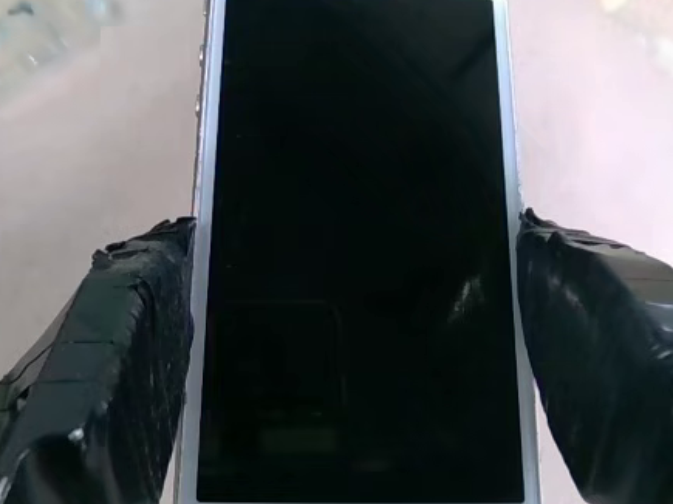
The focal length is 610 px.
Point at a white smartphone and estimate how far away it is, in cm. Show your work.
Location: (359, 248)
Opposite edges: (195, 241), (515, 241)
Span in pixels = 515 - 195 = 320 px
Physical span ~ 5.3 cm
Depth = focal length * physical span / span in pixels = 610 * 5.3 / 320 = 10.1 cm
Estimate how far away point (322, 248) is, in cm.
9.9
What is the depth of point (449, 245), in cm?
10.0
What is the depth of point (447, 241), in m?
0.10
